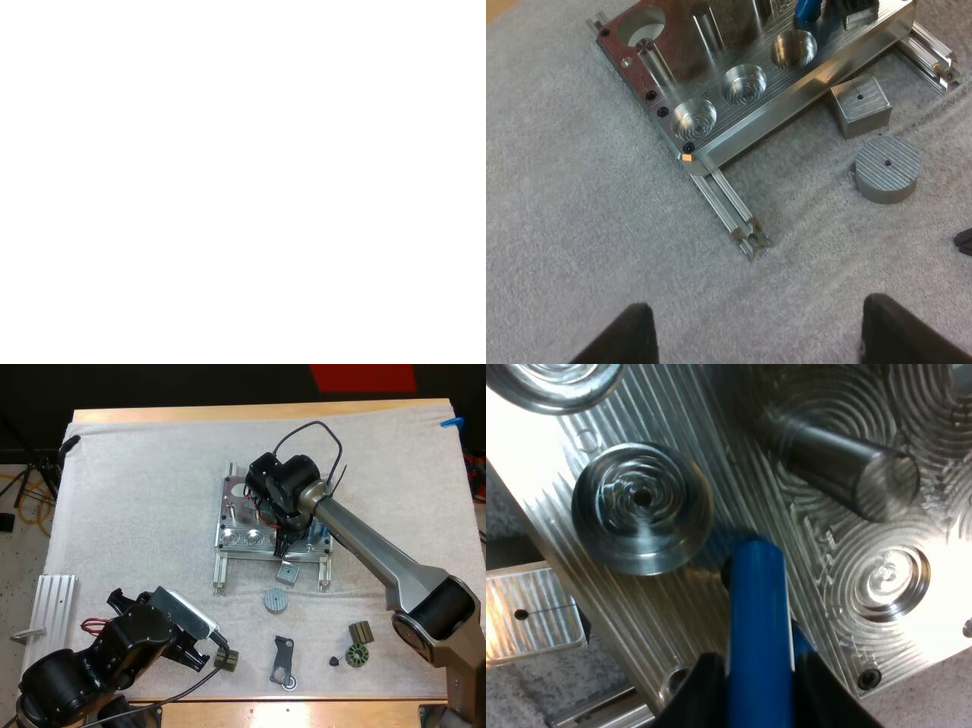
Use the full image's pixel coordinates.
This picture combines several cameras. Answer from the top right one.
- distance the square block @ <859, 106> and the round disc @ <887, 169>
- around 6.3 centimetres
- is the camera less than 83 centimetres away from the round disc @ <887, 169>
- yes
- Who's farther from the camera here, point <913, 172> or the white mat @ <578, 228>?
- the white mat @ <578, 228>
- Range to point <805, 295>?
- around 37.3 centimetres
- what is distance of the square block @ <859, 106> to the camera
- around 39.5 centimetres
